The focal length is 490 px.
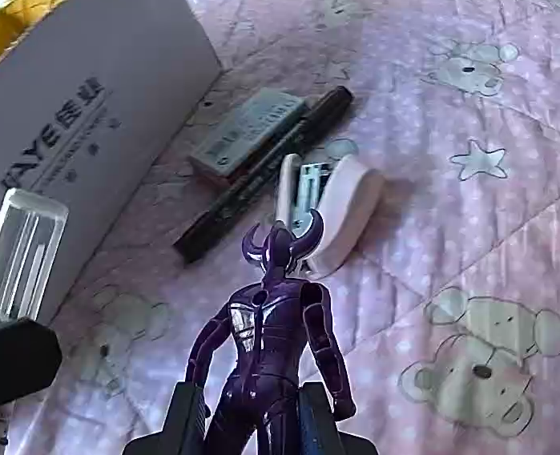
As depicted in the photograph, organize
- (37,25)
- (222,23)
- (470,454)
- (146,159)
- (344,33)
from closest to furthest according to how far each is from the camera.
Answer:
1. (470,454)
2. (37,25)
3. (146,159)
4. (344,33)
5. (222,23)

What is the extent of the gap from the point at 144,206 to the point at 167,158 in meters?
0.040

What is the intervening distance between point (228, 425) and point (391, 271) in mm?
116

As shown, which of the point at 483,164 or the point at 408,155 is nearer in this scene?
the point at 483,164

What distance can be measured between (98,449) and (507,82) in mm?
289

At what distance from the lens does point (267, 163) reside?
26.1cm

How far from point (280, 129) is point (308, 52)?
9.6cm

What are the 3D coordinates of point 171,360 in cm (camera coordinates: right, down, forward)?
(-5.0, 6.1, 21.7)

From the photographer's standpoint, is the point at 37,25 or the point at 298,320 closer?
the point at 298,320

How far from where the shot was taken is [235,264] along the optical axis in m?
0.239

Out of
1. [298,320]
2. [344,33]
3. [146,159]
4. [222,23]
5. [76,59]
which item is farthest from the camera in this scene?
[222,23]

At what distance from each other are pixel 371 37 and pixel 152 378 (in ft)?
0.858

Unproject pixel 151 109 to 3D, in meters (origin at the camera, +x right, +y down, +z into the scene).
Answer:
(-0.081, -0.076, 0.302)

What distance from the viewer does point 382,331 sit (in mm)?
193

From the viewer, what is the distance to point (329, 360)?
12.4cm

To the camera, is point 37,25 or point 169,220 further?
point 169,220

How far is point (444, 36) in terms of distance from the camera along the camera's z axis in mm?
300

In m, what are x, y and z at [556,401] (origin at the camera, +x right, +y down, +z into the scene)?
(0.100, 0.059, 0.148)

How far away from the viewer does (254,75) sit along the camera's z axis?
34.0 centimetres

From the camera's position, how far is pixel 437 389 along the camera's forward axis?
0.557 feet

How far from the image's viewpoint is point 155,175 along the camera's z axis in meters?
0.307

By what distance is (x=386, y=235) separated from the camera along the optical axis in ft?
0.722

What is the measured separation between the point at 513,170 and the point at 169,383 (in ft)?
0.620
